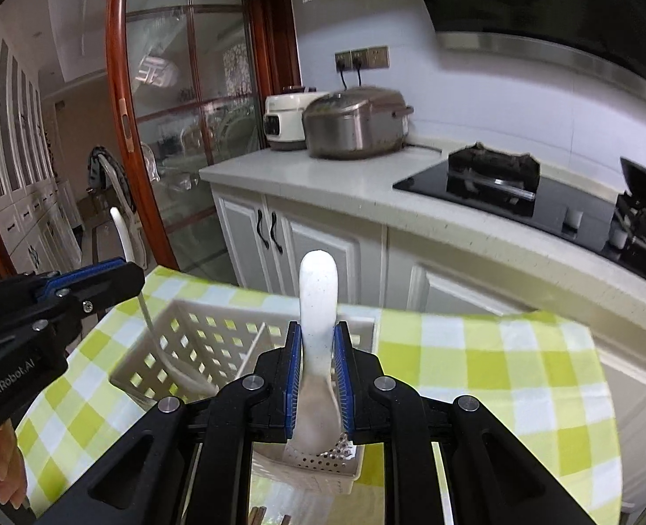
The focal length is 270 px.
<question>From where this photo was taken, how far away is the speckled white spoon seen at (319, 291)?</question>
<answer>12 centimetres</answer>
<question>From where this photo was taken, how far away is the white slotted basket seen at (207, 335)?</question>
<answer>19 centimetres</answer>
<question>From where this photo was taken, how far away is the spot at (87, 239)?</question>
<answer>287 centimetres</answer>
